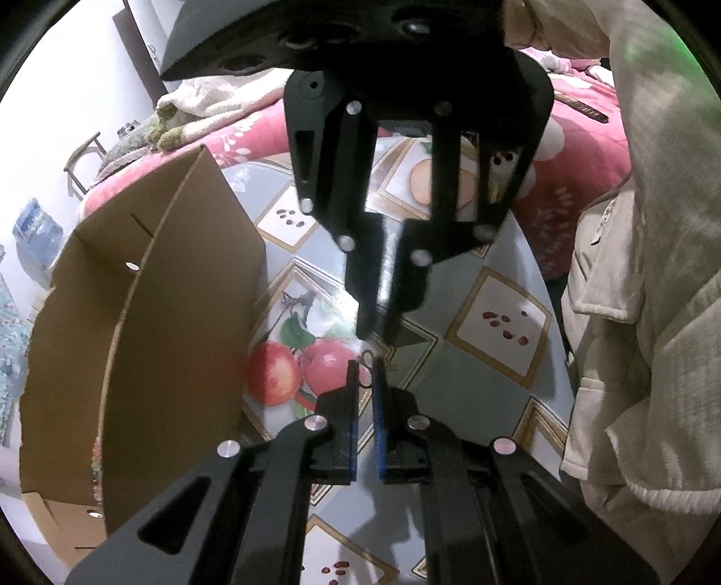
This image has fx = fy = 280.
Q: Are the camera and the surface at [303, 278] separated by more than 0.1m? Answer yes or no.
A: yes
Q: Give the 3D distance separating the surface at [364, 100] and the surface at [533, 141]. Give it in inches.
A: 2.2in
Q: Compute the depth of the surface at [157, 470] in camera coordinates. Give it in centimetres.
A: 7.9cm
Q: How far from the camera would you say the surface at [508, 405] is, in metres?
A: 0.141m
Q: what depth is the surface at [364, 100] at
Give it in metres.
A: 0.074m
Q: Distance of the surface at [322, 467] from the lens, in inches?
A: 2.5in
